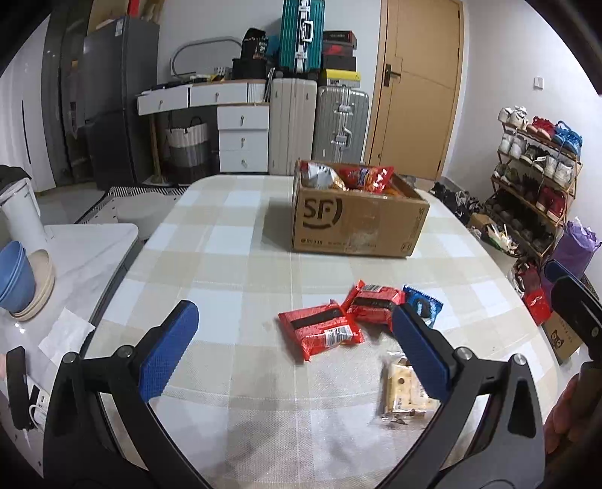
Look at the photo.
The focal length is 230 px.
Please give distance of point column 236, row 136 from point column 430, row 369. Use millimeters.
Estimated: 2159mm.

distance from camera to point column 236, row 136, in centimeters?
191.5cm, roughly.

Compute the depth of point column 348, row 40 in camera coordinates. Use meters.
Depth: 1.563m.

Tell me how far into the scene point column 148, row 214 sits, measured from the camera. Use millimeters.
It's about 1401mm away.

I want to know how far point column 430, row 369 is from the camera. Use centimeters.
7.0cm.

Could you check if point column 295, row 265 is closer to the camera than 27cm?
no

